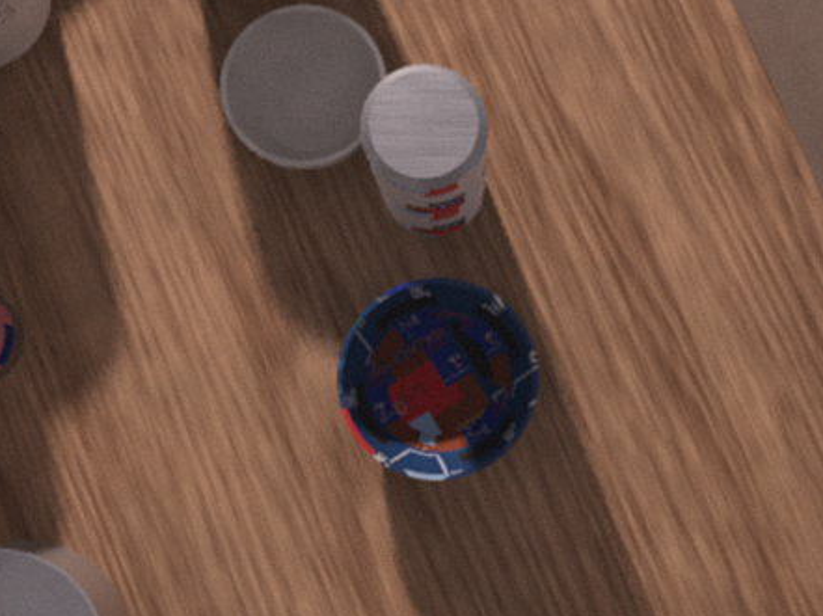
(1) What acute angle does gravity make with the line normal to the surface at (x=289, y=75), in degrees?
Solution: 0
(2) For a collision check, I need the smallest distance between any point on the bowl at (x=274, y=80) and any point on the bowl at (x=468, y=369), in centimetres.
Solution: 7.2
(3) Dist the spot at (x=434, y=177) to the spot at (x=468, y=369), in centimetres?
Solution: 14.9
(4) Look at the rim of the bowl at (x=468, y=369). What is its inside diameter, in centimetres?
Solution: 9.0
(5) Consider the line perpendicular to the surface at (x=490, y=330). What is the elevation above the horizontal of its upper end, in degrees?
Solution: 31
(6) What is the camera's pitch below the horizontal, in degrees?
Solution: 84
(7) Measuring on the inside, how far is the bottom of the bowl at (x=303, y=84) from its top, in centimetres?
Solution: 2.9
